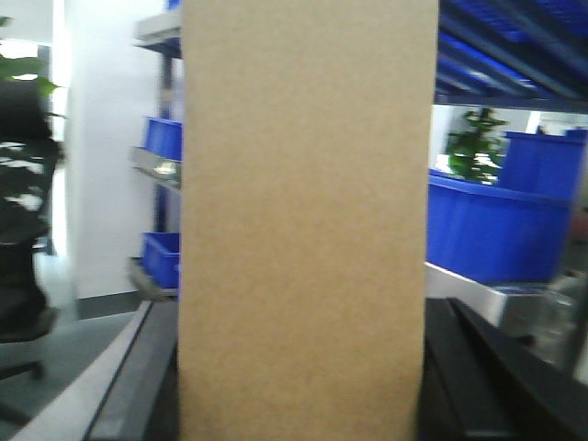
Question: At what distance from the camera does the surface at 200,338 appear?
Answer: 85 millimetres.

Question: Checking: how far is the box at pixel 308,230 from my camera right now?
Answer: 84 millimetres.

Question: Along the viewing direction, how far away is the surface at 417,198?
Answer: 87 millimetres.

